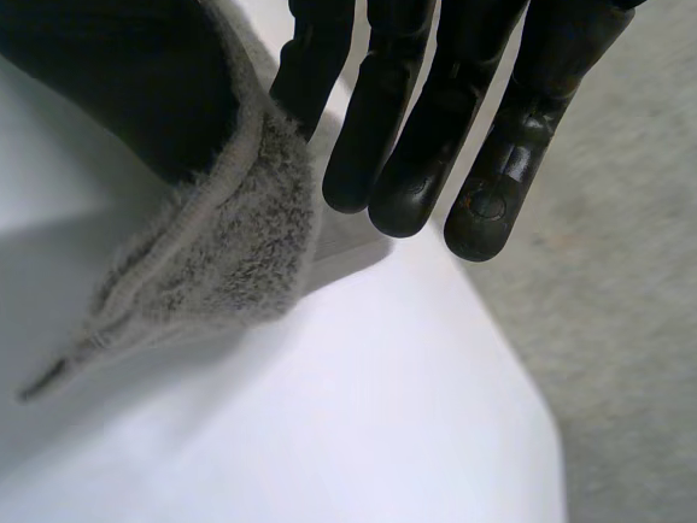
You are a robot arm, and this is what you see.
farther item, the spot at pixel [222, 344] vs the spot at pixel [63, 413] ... spot at pixel [222, 344]
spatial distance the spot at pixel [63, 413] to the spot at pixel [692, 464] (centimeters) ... 74.6
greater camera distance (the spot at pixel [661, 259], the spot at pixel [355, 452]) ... spot at pixel [661, 259]
